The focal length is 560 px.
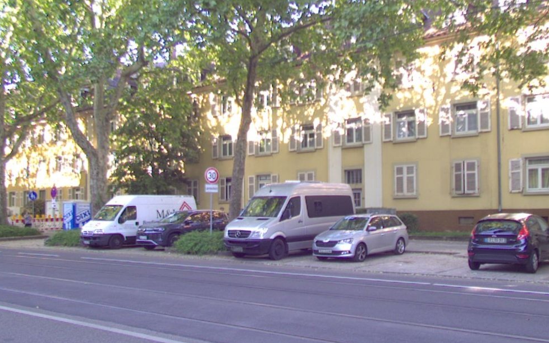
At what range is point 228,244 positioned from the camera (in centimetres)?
1855

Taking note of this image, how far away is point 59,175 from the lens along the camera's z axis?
173 ft

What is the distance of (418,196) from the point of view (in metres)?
29.5

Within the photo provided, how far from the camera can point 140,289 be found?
10.9m

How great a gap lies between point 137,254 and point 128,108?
20450mm

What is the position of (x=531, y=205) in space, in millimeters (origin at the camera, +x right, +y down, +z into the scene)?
(12002, 1538, 25704)

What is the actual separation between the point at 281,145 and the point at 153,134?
8.70 m

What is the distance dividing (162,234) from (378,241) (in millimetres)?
9074

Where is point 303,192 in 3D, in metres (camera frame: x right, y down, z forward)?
(1.06, 0.73, 19.57)

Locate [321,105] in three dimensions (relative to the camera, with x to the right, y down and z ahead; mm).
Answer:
(2899, -3846, 33877)

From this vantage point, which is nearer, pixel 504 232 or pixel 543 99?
pixel 504 232

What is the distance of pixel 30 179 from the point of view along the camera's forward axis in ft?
183

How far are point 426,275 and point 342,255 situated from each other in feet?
11.4

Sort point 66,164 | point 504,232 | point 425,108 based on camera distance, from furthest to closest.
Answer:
point 66,164
point 425,108
point 504,232

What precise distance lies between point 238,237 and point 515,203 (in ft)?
48.6

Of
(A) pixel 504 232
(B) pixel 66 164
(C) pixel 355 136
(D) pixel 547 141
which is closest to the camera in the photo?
(A) pixel 504 232

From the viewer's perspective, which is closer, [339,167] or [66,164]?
[339,167]

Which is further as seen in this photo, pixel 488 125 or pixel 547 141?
pixel 488 125

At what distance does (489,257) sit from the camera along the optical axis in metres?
13.9

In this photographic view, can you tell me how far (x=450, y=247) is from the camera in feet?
70.6

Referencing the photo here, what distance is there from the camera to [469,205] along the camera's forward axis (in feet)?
90.7

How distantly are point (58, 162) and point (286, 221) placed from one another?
40247mm

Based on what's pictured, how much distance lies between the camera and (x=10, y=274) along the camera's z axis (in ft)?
45.8
